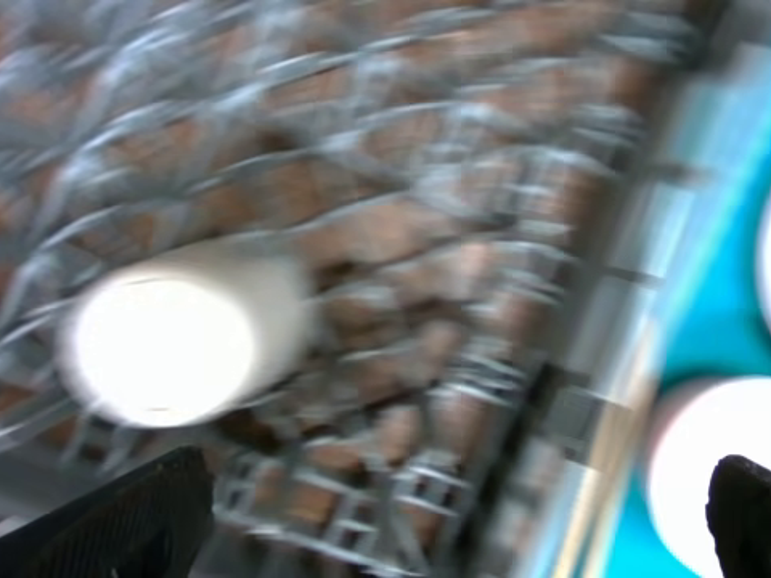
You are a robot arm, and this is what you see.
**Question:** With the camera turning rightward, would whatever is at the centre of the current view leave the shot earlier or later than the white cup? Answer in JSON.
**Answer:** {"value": "later"}

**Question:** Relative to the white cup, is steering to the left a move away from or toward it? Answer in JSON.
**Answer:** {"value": "toward"}

